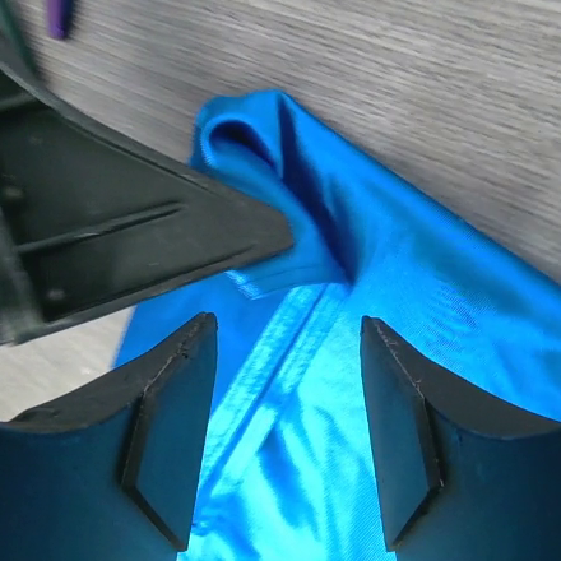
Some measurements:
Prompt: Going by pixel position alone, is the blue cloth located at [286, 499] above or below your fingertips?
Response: below

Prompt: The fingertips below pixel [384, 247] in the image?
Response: yep

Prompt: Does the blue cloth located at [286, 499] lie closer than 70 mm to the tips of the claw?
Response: nope

